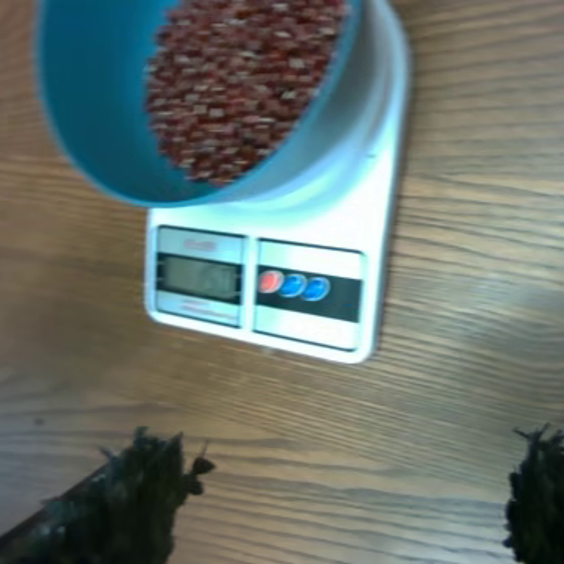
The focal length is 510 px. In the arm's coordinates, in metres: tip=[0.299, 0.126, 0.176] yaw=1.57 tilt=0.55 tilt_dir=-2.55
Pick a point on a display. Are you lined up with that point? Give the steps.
Display: at (204, 279)
Where the gripper would land: (469, 352)
Offset right in the picture ≈ -0.157 m
Offset up in the picture ≈ 0.040 m
Picture right, in the arm's axes = (cos(yaw), sin(yaw)) = (cos(1.57), sin(1.57)) = (0.001, 1.000)
Picture up, in the arm's axes = (-sin(yaw), cos(yaw)) = (-1.000, 0.001)
Move = offset right · picture right + offset up · picture up = -0.157 · (0.001, 1.000) + 0.040 · (-1.000, 0.001) = (-0.040, -0.157) m
Target = tip + move = (0.299, 0.126) + (-0.040, -0.157) = (0.259, -0.031) m
Length of the move = √((-0.040)² + (-0.157)²) = 0.162 m
Lined up (within 0.02 m)? 0.162 ≥ 0.02, so no
